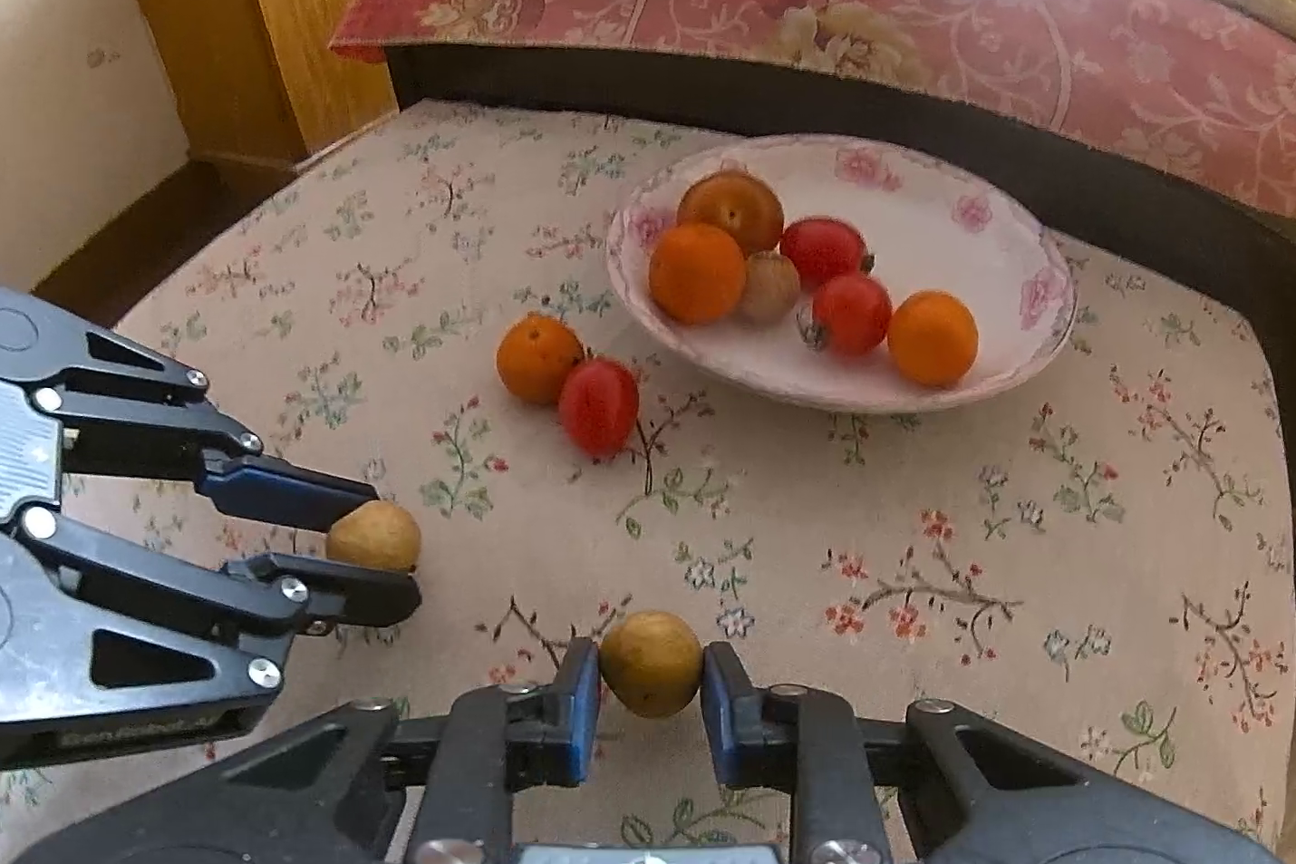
Suppose the picture is drawn on a screen starting at its top row. Which shows up first, the orange fruit at pixel (697, 265) or the red tomato at pixel (602, 396)?
A. the orange fruit
B. the red tomato
Answer: A. the orange fruit
Towing the red tomato at pixel (602, 396) and the small tan round fruit at pixel (652, 662) away from the lens together, is the red tomato at pixel (602, 396) the trailing one?
A. yes
B. no
Answer: B. no
If objects were handed over in order from the top of the image to the bottom, which of the small tan round fruit at pixel (652, 662) or the red tomato at pixel (602, 396) would be handed over last?
A. the red tomato
B. the small tan round fruit
Answer: B. the small tan round fruit
To move the white floral plate at pixel (934, 224) farther from the frame's centre, would a left or right pan of the camera help?
A. right
B. left
Answer: B. left
